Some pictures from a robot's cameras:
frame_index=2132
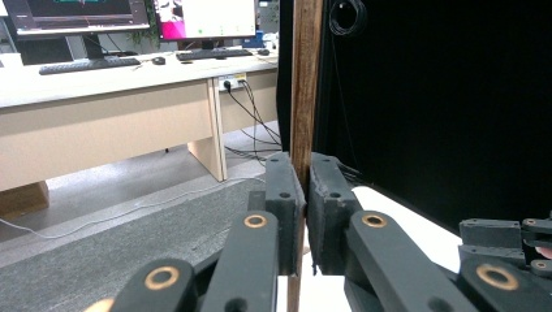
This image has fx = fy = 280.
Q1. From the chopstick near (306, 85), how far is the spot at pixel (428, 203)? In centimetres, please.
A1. 134

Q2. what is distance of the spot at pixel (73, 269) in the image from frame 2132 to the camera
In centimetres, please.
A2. 123

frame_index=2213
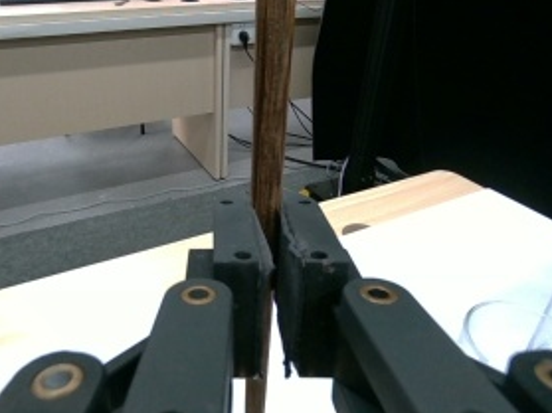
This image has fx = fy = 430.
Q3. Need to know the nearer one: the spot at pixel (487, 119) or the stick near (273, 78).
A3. stick near (273, 78)

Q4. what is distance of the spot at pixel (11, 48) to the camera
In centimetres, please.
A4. 123

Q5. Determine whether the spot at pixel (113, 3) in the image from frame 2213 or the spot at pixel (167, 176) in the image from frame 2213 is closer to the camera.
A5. spot at pixel (113, 3) in the image from frame 2213

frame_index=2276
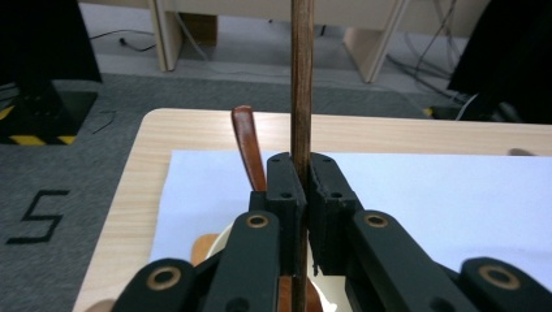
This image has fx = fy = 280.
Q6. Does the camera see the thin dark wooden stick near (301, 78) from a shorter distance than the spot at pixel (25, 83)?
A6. yes

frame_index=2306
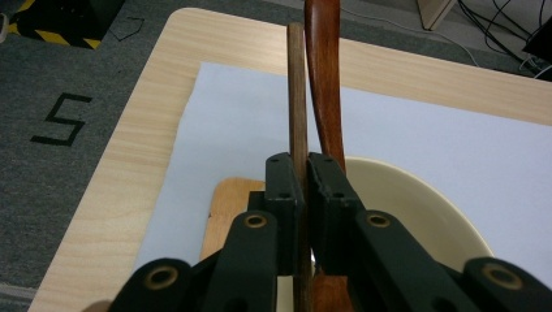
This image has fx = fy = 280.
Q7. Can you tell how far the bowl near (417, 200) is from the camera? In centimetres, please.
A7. 14

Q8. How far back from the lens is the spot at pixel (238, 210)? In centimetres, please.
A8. 18

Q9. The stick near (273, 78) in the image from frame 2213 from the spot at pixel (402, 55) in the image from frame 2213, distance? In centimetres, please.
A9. 157

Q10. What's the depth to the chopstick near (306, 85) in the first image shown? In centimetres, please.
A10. 9

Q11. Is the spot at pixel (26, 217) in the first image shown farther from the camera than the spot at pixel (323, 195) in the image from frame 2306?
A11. yes

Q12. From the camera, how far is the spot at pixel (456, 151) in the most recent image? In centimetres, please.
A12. 24

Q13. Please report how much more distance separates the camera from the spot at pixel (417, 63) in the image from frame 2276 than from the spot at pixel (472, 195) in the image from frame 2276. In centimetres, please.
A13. 171

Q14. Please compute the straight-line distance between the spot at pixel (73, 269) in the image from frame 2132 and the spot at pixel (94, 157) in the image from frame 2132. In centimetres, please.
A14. 51

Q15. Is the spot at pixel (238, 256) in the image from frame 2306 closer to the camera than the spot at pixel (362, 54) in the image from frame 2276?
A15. yes

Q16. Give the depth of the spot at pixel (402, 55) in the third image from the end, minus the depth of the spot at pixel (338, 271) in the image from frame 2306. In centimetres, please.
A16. 144

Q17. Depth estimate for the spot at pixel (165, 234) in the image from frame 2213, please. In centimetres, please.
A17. 157

